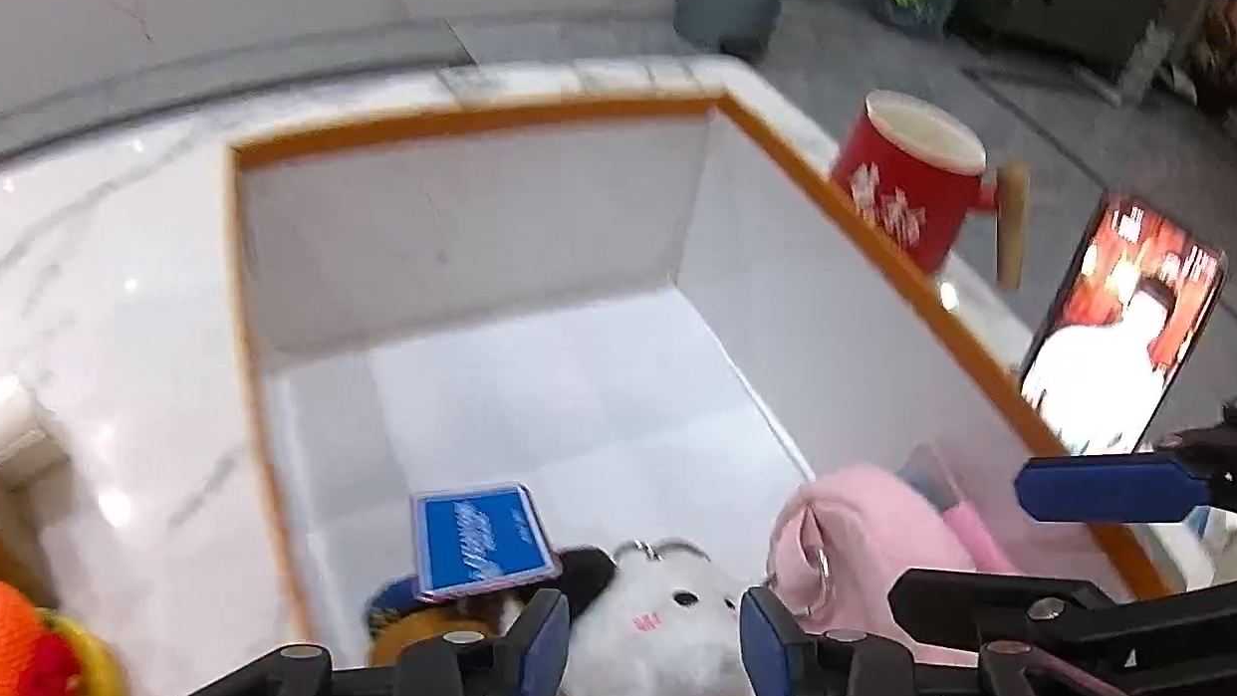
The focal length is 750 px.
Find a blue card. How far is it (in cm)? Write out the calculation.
Position in the image: (483, 541)
Endpoints: (415, 551), (542, 529)
Span in pixels = sqrt((542 - 415)**2 + (551 - 529)**2) = 129 px
Physical span ~ 3.9 cm
Depth = focal length * physical span / span in pixels = 750 * 3.9 / 129 = 22.7 cm
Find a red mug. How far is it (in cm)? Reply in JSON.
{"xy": [914, 182], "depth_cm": 39.8}
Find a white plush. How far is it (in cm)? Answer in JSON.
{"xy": [666, 648], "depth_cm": 19.2}
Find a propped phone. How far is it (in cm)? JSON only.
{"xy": [1125, 331], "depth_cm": 28.0}
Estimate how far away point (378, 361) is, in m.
0.32
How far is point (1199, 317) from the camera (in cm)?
26.7
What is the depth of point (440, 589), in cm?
19.7
